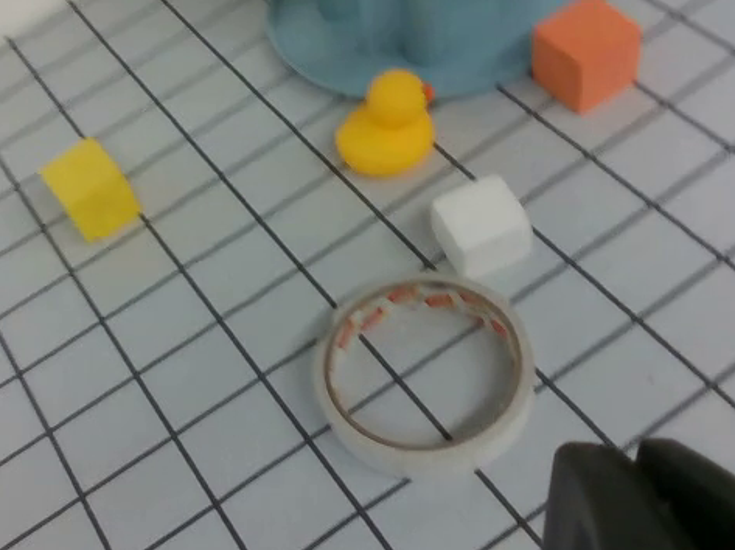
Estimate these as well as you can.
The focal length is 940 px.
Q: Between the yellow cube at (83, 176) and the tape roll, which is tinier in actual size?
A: yellow cube
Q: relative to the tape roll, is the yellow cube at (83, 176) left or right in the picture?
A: left
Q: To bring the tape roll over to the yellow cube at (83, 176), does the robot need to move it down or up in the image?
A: up
